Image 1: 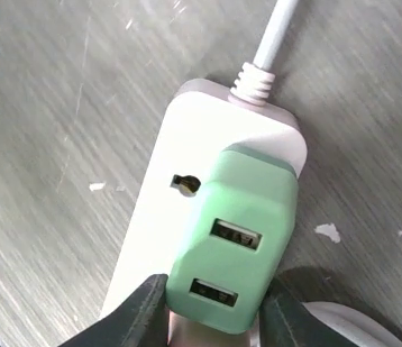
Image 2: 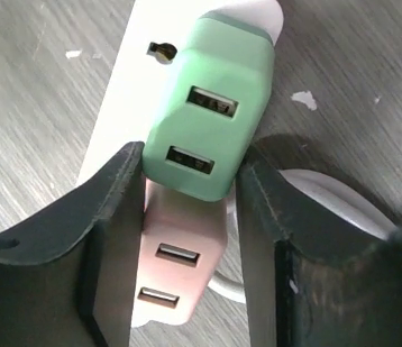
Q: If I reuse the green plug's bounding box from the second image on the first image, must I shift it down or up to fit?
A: down
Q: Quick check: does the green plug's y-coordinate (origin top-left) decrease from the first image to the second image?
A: yes
